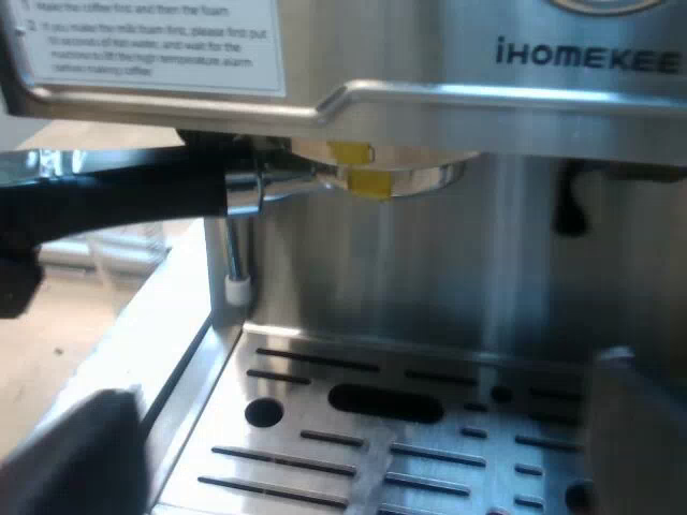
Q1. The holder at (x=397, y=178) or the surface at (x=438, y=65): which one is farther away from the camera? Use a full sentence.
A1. Of the pair the holder at (x=397, y=178) and the surface at (x=438, y=65), the one farther out is the holder at (x=397, y=178).

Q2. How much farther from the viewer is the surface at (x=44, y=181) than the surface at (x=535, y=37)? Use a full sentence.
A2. The distance from the camera to the surface at (x=44, y=181) minus the distance to the surface at (x=535, y=37) comes out to 5.2 centimetres.

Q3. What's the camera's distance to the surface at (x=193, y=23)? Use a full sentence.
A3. Measured from the camera, the surface at (x=193, y=23) is 16.1 centimetres away.

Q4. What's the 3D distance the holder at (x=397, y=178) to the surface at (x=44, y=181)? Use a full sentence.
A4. As the crow flies, the holder at (x=397, y=178) to the surface at (x=44, y=181) is 10.8 centimetres.

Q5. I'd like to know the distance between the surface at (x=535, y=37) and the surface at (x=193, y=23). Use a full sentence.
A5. Going straight from the surface at (x=535, y=37) to the surface at (x=193, y=23) covers 8.1 centimetres.

